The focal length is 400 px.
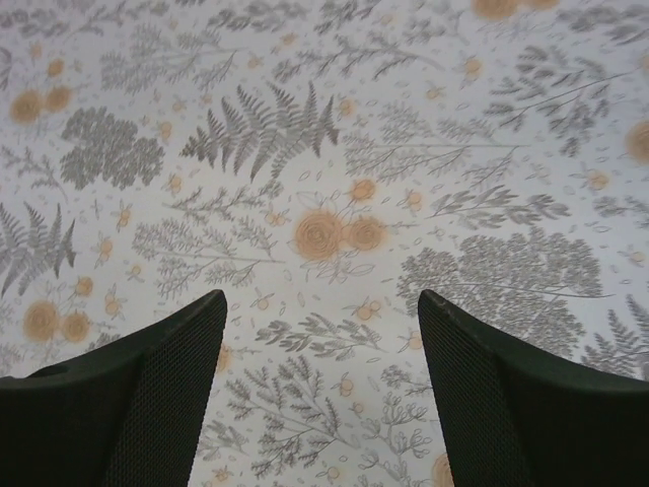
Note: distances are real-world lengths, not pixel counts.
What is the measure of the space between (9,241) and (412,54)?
446mm

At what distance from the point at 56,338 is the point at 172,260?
141mm

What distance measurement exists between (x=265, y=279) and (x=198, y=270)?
66 mm

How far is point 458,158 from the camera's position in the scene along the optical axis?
33.9cm

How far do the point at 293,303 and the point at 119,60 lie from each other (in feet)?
1.067

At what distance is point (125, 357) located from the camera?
0.084 meters

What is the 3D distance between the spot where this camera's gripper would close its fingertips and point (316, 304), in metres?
0.194

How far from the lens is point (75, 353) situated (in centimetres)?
37.6

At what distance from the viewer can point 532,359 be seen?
3.30 inches

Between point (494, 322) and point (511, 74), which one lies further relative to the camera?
point (511, 74)

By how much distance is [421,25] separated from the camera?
0.365 metres

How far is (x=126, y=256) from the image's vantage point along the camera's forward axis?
383 mm

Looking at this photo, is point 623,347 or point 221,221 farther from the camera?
point 221,221

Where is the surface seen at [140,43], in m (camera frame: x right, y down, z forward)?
(-0.197, -0.219, 0.422)

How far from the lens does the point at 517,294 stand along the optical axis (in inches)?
12.33

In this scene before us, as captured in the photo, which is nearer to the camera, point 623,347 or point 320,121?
point 623,347

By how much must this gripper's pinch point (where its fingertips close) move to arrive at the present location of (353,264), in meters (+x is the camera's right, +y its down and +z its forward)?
(0.026, -0.005, 0.192)

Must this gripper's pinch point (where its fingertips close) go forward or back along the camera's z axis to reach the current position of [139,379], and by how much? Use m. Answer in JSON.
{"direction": "back", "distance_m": 0.068}

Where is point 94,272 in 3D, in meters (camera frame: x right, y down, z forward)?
(-0.225, 0.024, 0.387)

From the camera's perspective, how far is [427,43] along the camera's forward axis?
0.361 metres

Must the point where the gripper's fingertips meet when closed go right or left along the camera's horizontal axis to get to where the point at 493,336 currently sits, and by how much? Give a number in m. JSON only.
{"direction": "right", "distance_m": 0.043}

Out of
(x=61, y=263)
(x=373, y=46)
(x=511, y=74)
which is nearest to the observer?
(x=511, y=74)

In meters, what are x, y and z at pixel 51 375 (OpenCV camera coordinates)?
(-0.049, 0.023, 0.071)

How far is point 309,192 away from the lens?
0.359 meters

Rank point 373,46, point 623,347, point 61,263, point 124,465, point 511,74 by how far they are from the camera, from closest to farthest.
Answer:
1. point 124,465
2. point 623,347
3. point 511,74
4. point 373,46
5. point 61,263

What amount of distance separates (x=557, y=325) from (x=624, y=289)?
5.6cm
